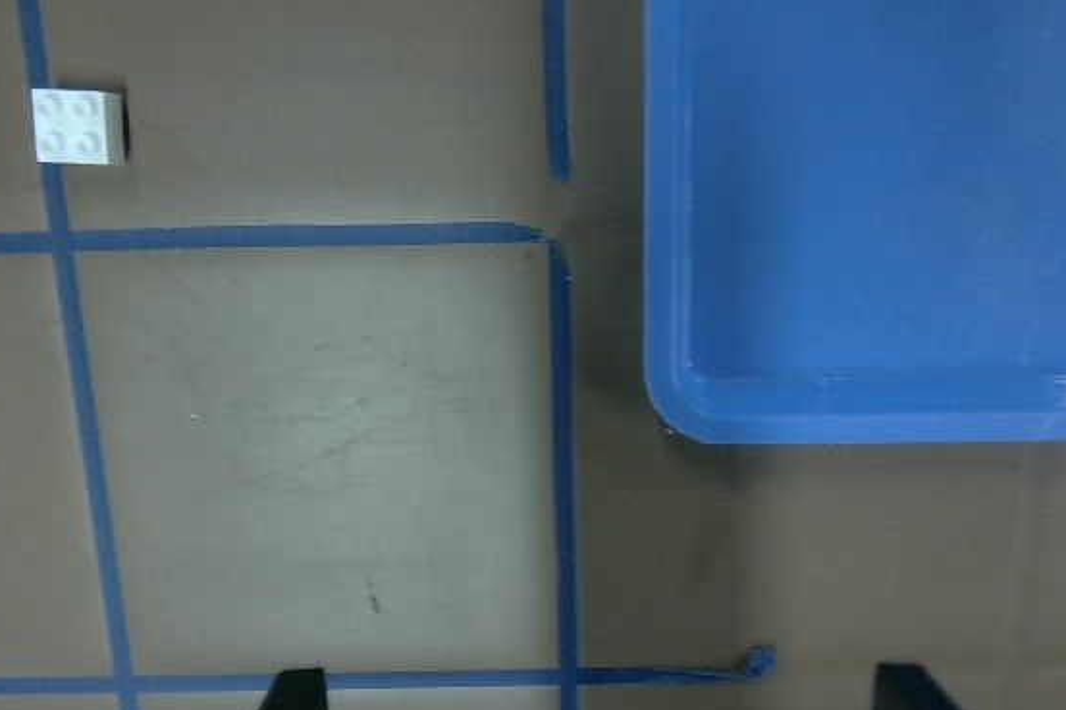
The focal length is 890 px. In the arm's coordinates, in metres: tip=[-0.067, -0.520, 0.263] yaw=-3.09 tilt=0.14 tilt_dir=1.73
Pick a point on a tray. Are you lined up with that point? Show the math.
Tray: pixel (897, 80)
Going straight down, the gripper lands at: (552, 337)
Error right in the image ≈ 0.151 m
Error up in the image ≈ 0.115 m
Image right, in the arm's axes = (cos(yaw), sin(yaw)) = (cos(-3.09), sin(-3.09)) = (-0.999, -0.052)
Image up, in the arm's axes = (-sin(yaw), cos(yaw)) = (0.052, -0.999)
Move = error right × image right + error up × image up = 0.151 × (-0.999, -0.052) + 0.115 × (0.052, -0.999) = (-0.145, -0.123) m
Target = tip + move = (-0.067, -0.520) + (-0.145, -0.123) = (-0.212, -0.643) m
Length of the move = √((-0.145)² + (-0.123)²) = 0.190 m
Lined up (within 0.02 m)? 0.190 ≥ 0.02, so no
